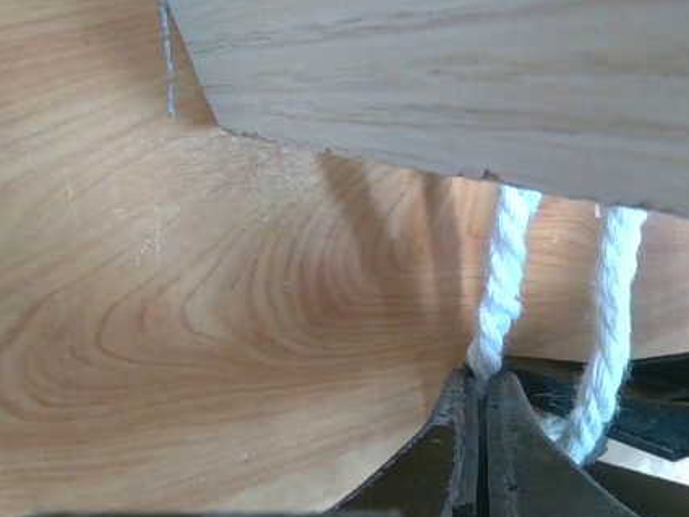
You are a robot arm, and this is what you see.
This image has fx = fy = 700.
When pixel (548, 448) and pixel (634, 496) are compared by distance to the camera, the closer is pixel (548, 448).
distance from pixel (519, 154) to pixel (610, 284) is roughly 0.064 m
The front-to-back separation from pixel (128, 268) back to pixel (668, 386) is 0.021 m.
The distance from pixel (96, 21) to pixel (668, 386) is 0.131 m.
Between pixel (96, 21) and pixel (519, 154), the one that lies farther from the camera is pixel (96, 21).
